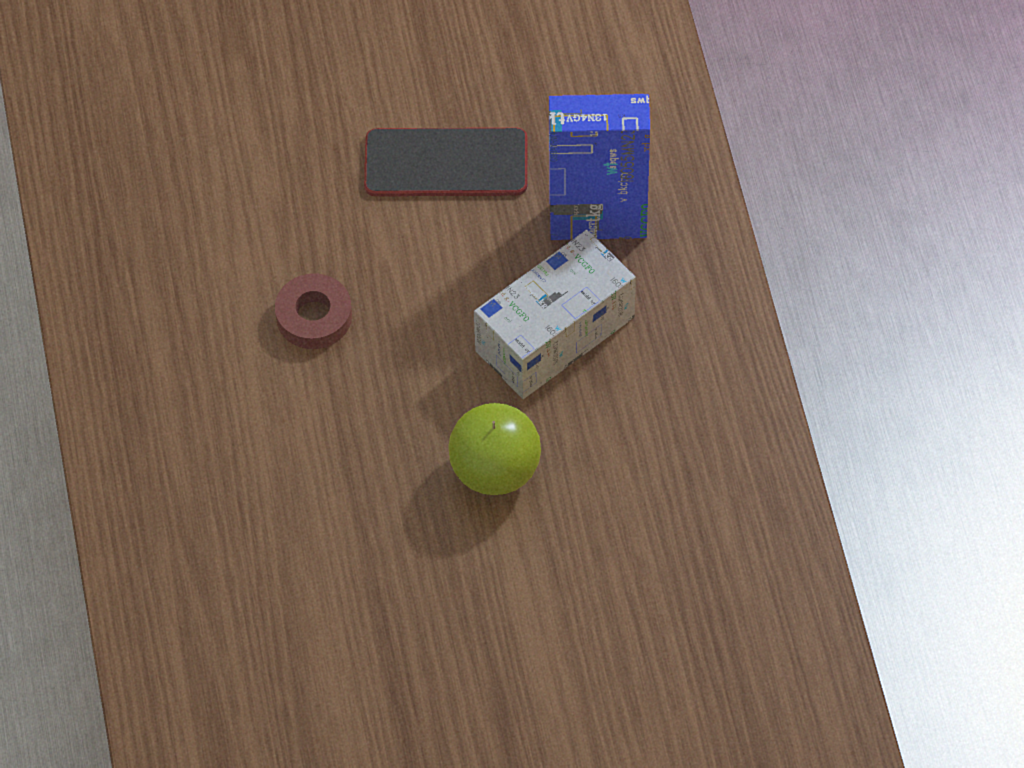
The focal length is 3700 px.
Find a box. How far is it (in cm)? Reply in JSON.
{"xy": [599, 165], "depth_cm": 331.5}
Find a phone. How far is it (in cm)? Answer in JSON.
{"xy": [445, 162], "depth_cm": 345.6}
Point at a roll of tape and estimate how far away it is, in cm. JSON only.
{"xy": [321, 327], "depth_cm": 335.3}
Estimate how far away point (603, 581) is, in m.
3.24
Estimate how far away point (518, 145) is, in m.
3.46
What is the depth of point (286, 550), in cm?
325.9
